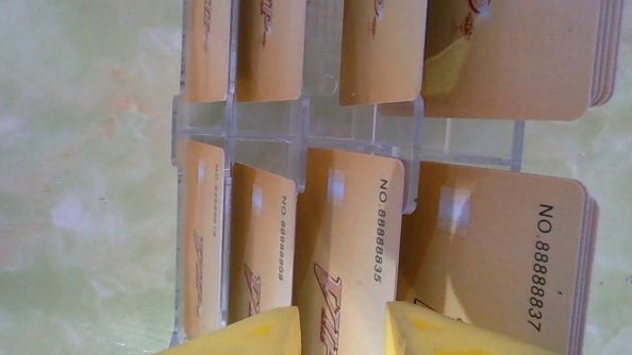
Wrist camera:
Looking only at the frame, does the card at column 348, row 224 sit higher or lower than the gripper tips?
Higher.
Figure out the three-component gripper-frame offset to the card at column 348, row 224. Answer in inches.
0.1 inches to the right, 0.4 inches up, 0.9 inches forward.
